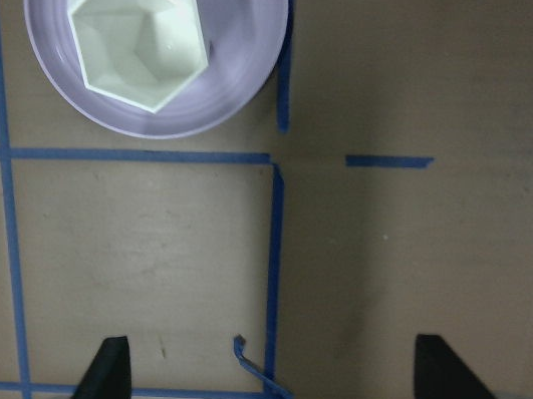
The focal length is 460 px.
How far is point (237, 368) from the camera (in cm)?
44.8
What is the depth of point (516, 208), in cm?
40.0
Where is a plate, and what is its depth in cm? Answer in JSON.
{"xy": [241, 62], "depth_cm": 37.2}
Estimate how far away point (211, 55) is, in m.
0.373
